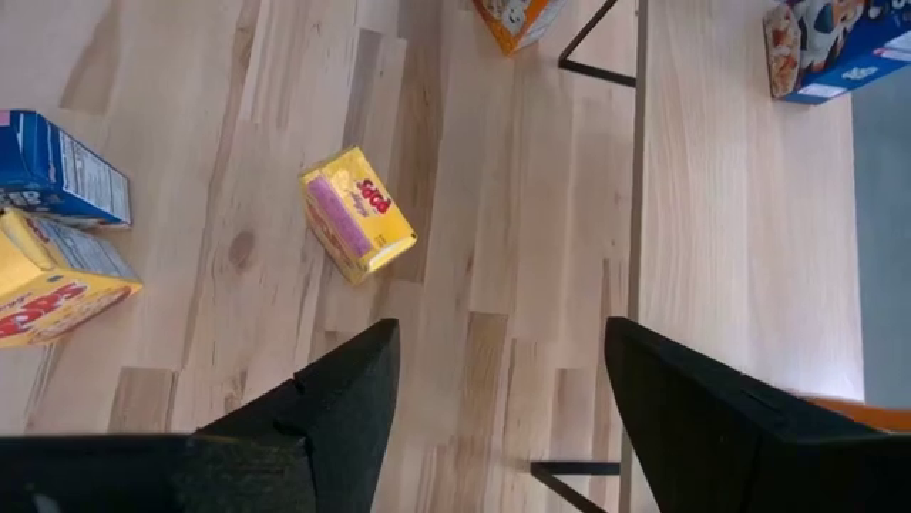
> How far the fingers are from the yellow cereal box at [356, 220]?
Roughly 19.0 cm
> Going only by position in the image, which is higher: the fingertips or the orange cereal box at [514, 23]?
The orange cereal box at [514, 23]
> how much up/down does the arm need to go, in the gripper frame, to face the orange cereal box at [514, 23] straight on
11.0 cm up
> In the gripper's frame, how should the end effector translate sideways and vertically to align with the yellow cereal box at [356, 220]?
7.6 cm left, 2.1 cm down
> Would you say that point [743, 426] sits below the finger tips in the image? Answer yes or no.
Yes
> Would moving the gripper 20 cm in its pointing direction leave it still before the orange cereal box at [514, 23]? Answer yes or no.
Yes
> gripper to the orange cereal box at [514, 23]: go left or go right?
Right
